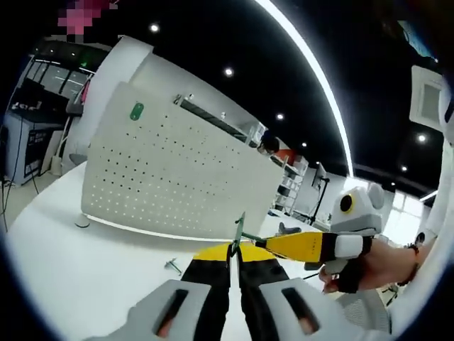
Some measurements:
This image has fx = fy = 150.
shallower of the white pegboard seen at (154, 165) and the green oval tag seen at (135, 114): The green oval tag
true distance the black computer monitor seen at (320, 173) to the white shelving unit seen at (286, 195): 267 centimetres
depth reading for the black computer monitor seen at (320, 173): 198 centimetres
